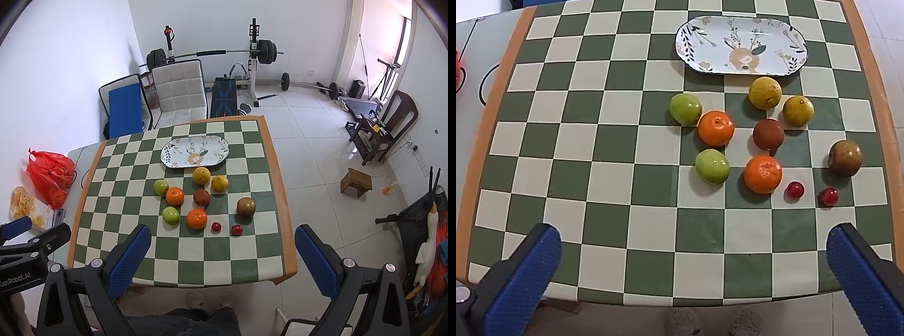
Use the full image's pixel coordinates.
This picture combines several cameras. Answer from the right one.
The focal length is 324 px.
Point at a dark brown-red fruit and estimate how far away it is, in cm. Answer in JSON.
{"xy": [768, 134], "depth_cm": 53.6}
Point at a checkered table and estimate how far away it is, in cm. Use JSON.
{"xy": [606, 142], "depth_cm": 58.3}
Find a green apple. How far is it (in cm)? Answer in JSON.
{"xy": [685, 108], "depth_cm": 56.3}
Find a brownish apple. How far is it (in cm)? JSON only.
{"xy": [845, 158], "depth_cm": 51.1}
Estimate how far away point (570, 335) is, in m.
0.992
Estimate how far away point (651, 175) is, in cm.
55.4
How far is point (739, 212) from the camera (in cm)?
52.5
